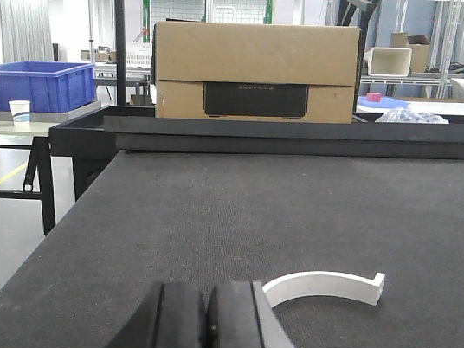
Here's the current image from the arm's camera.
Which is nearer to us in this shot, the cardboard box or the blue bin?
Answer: the cardboard box
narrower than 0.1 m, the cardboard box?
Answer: no
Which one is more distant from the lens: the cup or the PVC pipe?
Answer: the cup
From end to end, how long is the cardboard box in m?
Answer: 0.448 m
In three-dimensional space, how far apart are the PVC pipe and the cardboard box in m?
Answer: 0.640 m
